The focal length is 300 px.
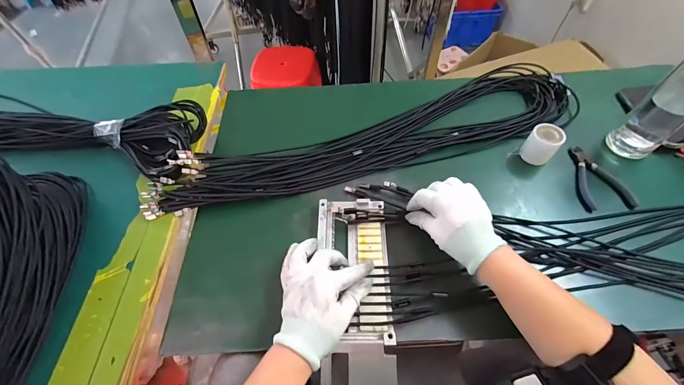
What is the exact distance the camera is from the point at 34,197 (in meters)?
0.388

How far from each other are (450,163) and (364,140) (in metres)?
0.153

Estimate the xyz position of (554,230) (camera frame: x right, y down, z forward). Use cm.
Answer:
(30.8, 5.5, 43.0)

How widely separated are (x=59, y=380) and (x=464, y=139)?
0.647 meters

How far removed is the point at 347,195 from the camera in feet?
1.578

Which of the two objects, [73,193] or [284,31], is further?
[284,31]

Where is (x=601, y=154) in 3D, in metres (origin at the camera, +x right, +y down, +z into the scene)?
(0.450, -0.065, 0.513)

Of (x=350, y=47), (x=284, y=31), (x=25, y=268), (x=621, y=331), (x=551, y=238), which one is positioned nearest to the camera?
(x=621, y=331)

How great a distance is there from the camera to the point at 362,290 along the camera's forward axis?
369 millimetres

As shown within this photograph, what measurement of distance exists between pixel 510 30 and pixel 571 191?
1.614m

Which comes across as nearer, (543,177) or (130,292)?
(130,292)

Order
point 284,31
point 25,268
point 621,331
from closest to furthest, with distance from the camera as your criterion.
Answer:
point 621,331, point 25,268, point 284,31

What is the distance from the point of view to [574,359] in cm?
29.7

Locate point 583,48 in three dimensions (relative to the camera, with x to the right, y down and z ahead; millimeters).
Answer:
(939, -562, 1152)

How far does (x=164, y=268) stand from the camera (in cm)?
41.1

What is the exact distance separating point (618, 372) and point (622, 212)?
0.270m

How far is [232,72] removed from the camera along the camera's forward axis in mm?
2016

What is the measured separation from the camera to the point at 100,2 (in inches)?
77.11

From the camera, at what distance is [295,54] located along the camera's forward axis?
1.246 metres

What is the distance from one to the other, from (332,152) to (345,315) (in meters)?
0.278

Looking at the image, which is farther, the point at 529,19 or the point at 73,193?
the point at 529,19

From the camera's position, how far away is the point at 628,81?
61.7 cm

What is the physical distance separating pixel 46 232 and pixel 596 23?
1.840 meters
